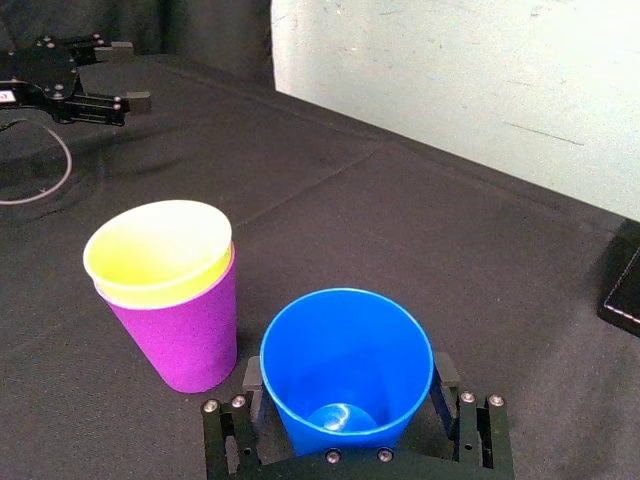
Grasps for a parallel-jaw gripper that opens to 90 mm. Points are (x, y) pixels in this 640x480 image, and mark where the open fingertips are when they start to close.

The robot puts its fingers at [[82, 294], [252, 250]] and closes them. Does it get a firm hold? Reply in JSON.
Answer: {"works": true}

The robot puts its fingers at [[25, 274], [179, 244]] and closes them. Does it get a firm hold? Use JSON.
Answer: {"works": false, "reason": "finger_hits_object"}

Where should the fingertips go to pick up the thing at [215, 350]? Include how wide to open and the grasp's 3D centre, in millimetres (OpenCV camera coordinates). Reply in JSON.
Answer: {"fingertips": [[81, 314], [255, 260]], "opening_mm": 85, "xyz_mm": [-74, 20, 195]}

